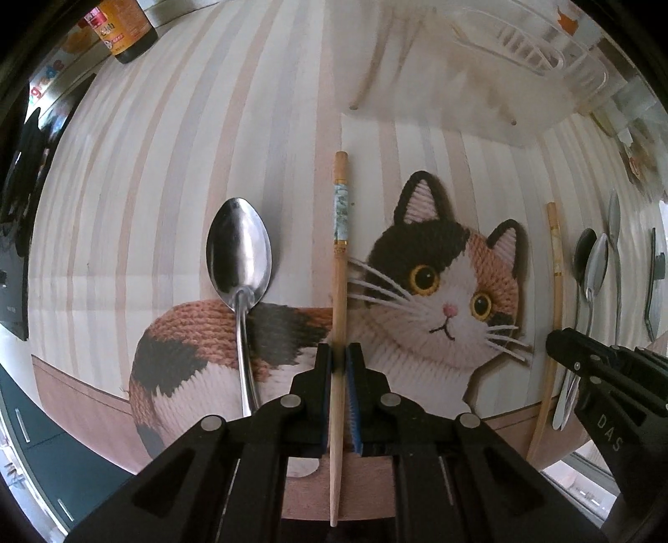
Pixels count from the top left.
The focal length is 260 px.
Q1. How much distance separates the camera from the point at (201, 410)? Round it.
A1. 0.12 m

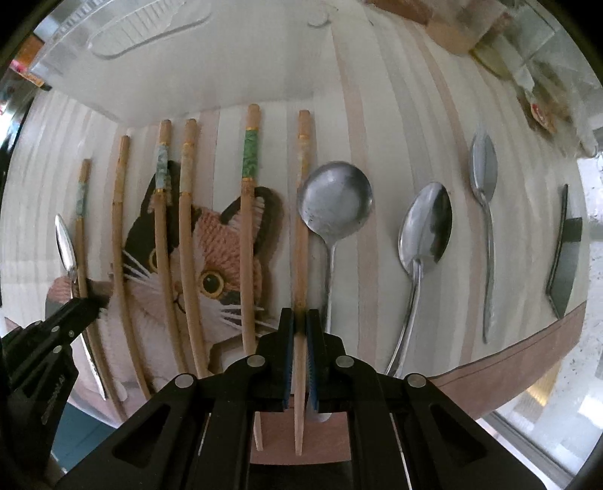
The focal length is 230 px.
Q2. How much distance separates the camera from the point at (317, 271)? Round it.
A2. 0.13 m

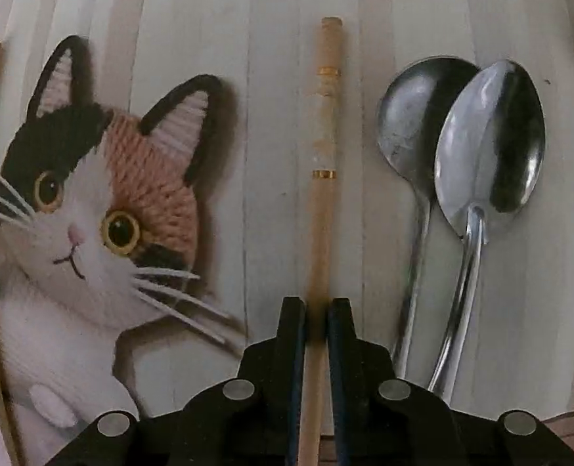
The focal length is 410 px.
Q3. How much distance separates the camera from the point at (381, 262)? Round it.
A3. 0.13 m

